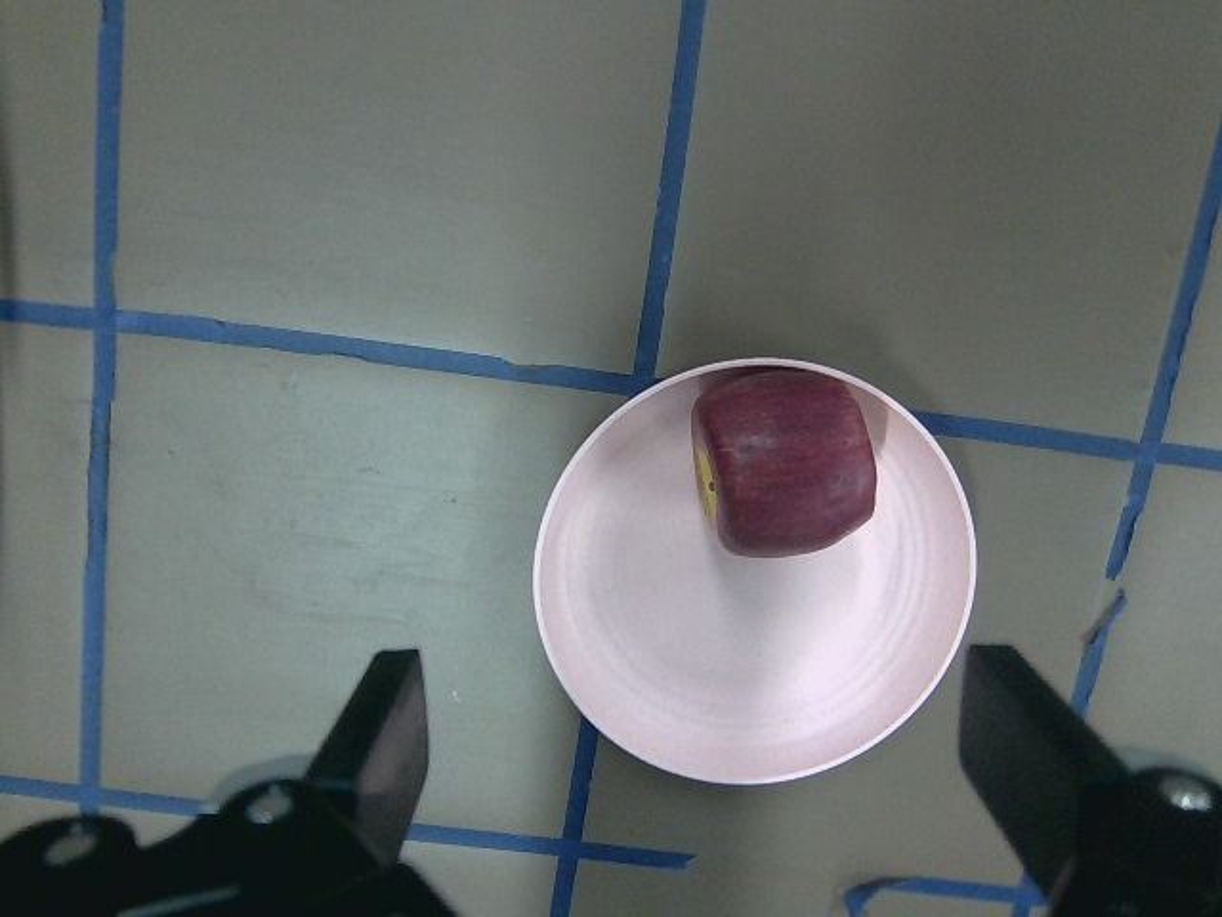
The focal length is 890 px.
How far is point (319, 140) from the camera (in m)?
0.381
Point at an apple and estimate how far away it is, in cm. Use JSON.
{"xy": [787, 476], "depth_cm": 33.9}
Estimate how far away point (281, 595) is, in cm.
42.3
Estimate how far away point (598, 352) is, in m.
0.404
